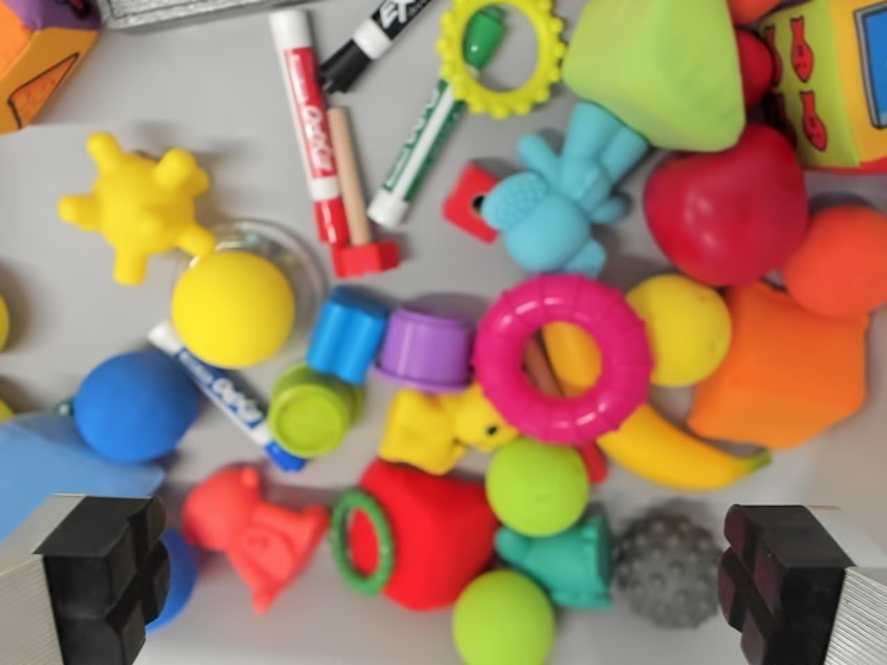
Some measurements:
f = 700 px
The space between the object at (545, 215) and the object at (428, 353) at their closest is 4.3 cm.
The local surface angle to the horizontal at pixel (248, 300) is 43°.
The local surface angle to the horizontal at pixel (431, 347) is 17°.
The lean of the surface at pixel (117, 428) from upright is 87°.
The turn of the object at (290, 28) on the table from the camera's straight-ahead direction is 9°.
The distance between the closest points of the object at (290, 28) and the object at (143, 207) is 4.9 cm.
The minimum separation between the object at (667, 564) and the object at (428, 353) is 14.6 cm.
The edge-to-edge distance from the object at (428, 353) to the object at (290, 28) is 4.6 cm.
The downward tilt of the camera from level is 72°.
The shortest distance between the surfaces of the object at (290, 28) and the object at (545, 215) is 7.7 cm.
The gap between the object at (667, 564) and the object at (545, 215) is 16.4 cm.
